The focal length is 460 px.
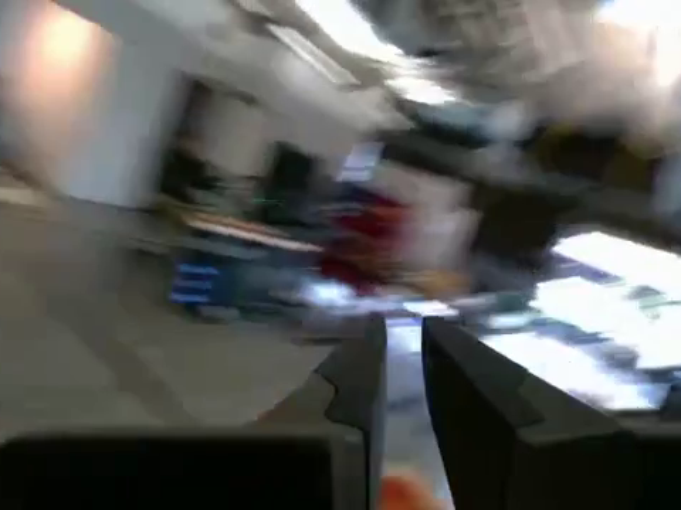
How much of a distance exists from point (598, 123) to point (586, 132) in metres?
0.139

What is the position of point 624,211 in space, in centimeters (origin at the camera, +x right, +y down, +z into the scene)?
(219.7, -33.5, 340.1)

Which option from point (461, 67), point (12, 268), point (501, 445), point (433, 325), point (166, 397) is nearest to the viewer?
point (501, 445)

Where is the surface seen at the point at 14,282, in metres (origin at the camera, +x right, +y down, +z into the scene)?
(-1.941, 0.166, 2.843)

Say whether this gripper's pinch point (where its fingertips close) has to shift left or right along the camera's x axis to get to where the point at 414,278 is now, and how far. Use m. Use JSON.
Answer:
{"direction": "right", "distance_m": 0.624}

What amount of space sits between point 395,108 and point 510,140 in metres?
1.054

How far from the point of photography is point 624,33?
3.206m

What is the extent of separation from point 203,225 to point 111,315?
1153mm

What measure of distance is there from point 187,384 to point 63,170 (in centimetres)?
278.3

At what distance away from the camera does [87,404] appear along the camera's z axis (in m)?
2.017

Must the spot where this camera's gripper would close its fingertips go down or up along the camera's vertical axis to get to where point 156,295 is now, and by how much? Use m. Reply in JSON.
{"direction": "down", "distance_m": 0.273}

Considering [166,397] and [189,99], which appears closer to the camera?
[166,397]

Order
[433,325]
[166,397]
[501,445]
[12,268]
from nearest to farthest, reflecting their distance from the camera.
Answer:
[501,445] < [433,325] < [166,397] < [12,268]

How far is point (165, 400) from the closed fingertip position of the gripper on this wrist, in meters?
2.387

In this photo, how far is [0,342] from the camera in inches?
87.76

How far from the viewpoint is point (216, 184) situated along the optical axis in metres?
4.192

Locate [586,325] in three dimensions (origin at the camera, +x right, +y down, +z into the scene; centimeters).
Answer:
(189.2, 54.0, 340.0)

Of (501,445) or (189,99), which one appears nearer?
(501,445)

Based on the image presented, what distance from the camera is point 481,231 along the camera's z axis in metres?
3.776

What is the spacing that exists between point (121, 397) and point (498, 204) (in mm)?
3030

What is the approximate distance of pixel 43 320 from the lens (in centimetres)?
252.8

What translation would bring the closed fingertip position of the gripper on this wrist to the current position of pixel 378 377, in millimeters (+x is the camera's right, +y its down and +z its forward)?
(-11, 0, -36)

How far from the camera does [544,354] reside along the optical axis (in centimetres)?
343.3

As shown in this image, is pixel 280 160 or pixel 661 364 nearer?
pixel 661 364

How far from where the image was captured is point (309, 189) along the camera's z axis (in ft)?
12.873

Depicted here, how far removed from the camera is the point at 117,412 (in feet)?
6.655

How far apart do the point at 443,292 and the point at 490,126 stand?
1456 mm
